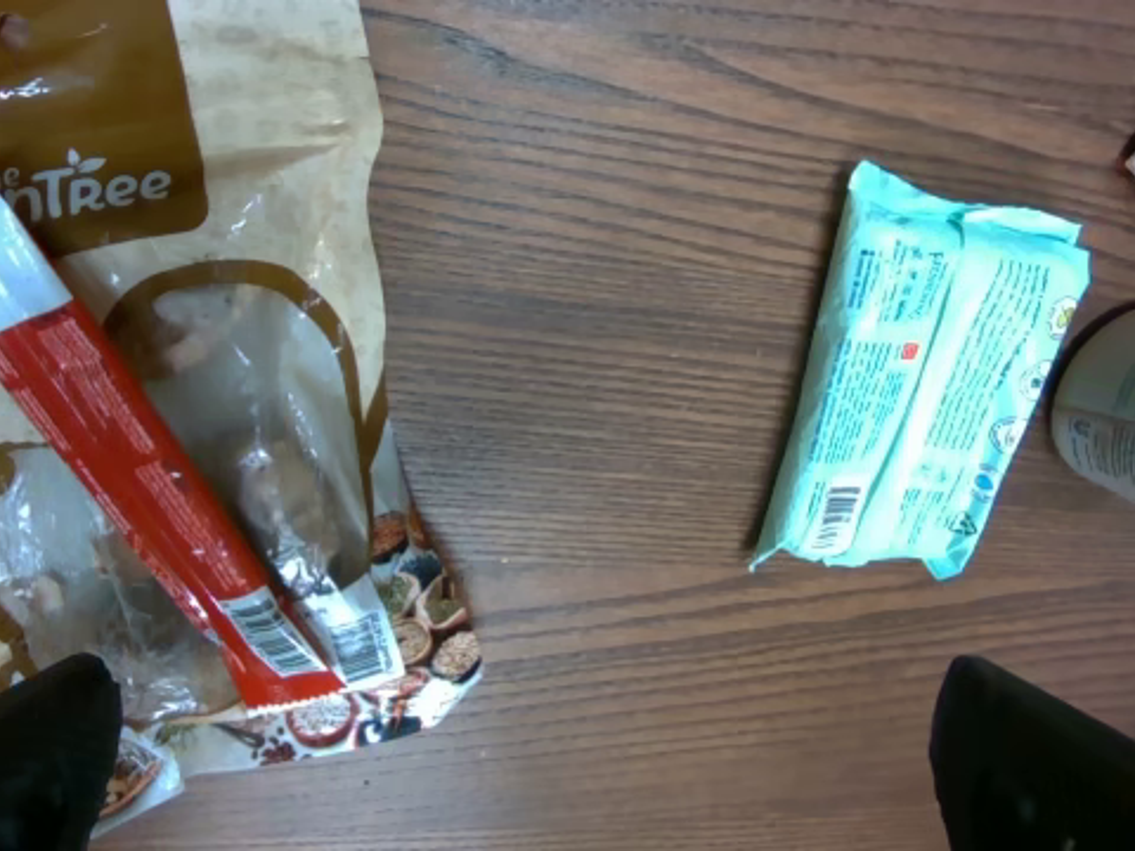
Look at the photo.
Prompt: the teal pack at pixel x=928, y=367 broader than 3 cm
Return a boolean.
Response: True

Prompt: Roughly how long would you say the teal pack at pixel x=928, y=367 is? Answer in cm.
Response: About 11.7 cm, I think.

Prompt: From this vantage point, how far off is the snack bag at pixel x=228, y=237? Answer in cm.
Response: 18.0 cm.

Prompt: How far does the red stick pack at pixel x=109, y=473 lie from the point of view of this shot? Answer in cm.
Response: Roughly 18.3 cm from the viewpoint.

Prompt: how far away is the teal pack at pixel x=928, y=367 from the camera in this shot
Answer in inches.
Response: Roughly 9.0 in.

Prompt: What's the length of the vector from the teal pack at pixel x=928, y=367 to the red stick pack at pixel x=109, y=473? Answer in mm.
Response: Estimated: 228 mm.

